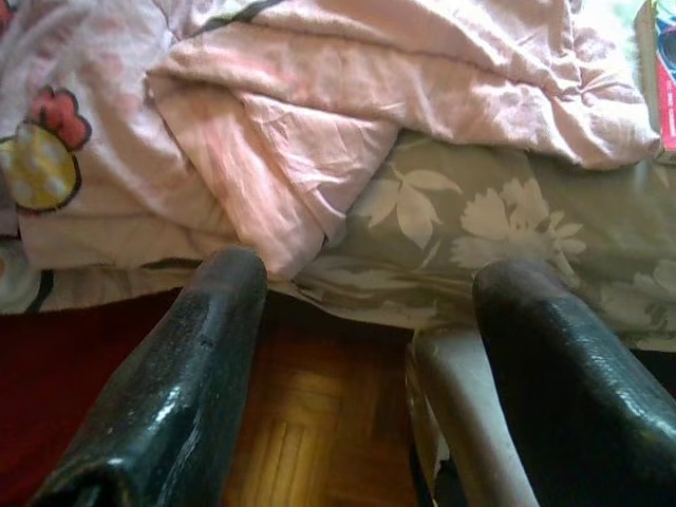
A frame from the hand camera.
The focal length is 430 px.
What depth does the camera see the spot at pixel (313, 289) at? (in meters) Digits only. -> 0.449
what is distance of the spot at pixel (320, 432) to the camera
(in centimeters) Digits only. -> 64.5
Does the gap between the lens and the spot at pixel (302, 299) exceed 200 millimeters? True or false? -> True
